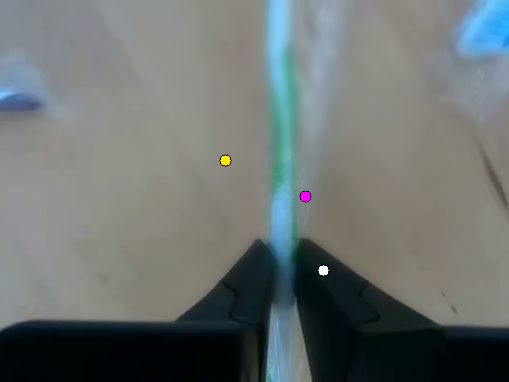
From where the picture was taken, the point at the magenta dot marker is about 13.9 centimetres away.
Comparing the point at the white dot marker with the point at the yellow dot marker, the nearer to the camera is the point at the white dot marker.
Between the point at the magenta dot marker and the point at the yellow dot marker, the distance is 3.6 centimetres.
